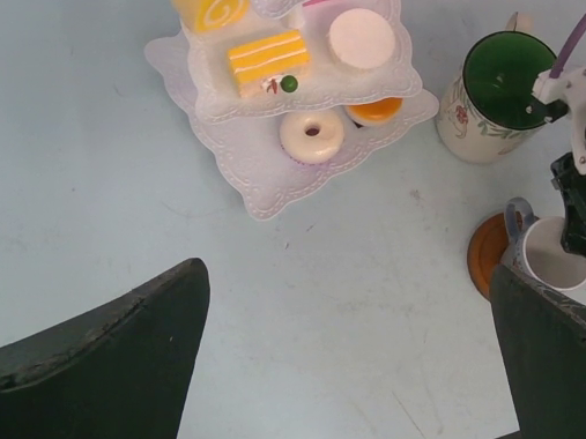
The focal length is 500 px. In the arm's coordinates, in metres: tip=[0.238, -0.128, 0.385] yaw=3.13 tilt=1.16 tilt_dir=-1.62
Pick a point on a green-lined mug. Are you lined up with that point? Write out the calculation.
Green-lined mug: pixel (497, 82)
Spot straight below the gripper: (319, 332)
Gap right in the picture ≈ 0.168 m
Gap up in the picture ≈ 0.233 m
Picture right, in the arm's axes = (cos(yaw), sin(yaw)) = (cos(3.13), sin(3.13)) = (-1.000, 0.012)
Picture up, in the arm's axes = (-sin(yaw), cos(yaw)) = (-0.012, -1.000)
Move = gap right * picture right + gap up * picture up = 0.168 * (-1.000, 0.012) + 0.233 * (-0.012, -1.000) = (-0.171, -0.231) m
Target = tip + move = (0.238, -0.128) + (-0.171, -0.231) = (0.067, -0.359) m
Length of the move = sqrt((-0.171)^2 + (-0.231)^2) = 0.287 m
Lined up (within 0.02 m)? 0.287 >= 0.02, so no
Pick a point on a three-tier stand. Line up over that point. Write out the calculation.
Three-tier stand: pixel (252, 186)
Spot straight below the gripper: (319, 332)
Gap right in the picture ≈ -0.073 m
Gap up in the picture ≈ 0.150 m
Picture right, in the arm's axes = (cos(yaw), sin(yaw)) = (cos(3.13), sin(3.13)) = (-1.000, 0.012)
Picture up, in the arm's axes = (-sin(yaw), cos(yaw)) = (-0.012, -1.000)
Move = gap right * picture right + gap up * picture up = -0.073 * (-1.000, 0.012) + 0.150 * (-0.012, -1.000) = (0.071, -0.151) m
Target = tip + move = (0.238, -0.128) + (0.071, -0.151) = (0.309, -0.279) m
Length of the move = sqrt(0.071^2 + (-0.151)^2) = 0.167 m
Lined up already (within 0.02 m)? 0.167 >= 0.02, so no
